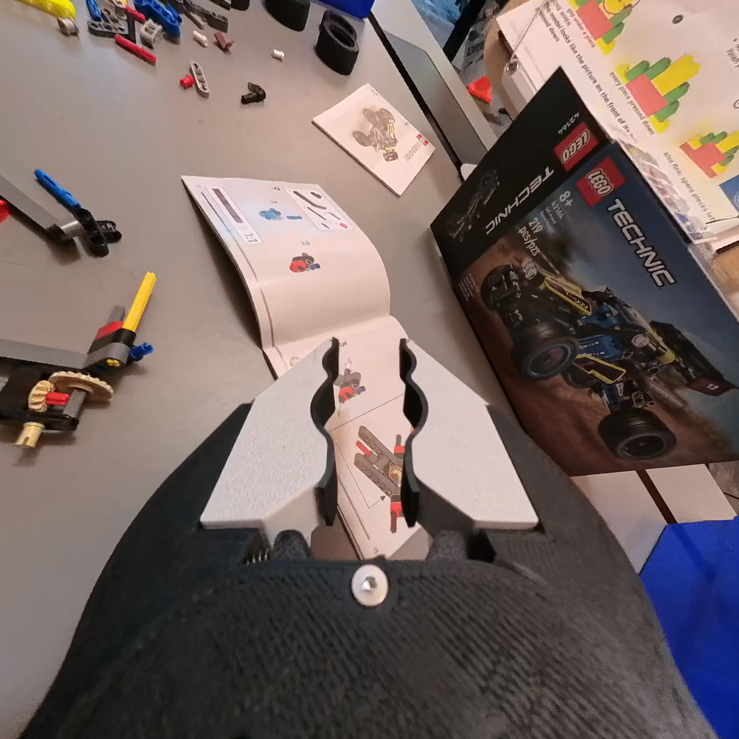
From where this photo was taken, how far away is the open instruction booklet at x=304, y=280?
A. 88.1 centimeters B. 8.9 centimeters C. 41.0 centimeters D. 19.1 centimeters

D.

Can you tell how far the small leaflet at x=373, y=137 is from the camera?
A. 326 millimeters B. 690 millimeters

A.

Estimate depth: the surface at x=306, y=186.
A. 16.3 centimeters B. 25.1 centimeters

B.

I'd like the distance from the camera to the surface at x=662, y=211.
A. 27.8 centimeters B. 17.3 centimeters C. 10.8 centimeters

B.

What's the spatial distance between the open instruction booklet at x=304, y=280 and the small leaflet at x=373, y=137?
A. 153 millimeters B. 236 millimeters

B.

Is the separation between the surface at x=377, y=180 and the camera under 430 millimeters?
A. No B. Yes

B.

